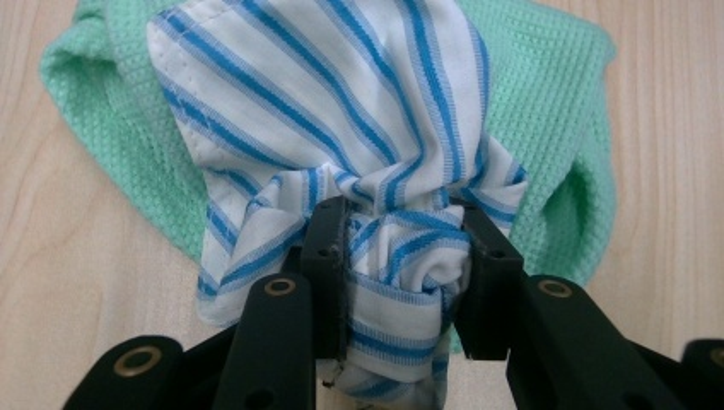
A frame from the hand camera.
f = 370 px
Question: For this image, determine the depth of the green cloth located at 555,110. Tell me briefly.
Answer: It's 10.0 centimetres away.

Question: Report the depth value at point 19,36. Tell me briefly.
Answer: 12.1 centimetres or so.

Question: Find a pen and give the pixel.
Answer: I can't find the pen in this picture.

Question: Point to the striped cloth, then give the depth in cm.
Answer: 342,128, 9.3 centimetres

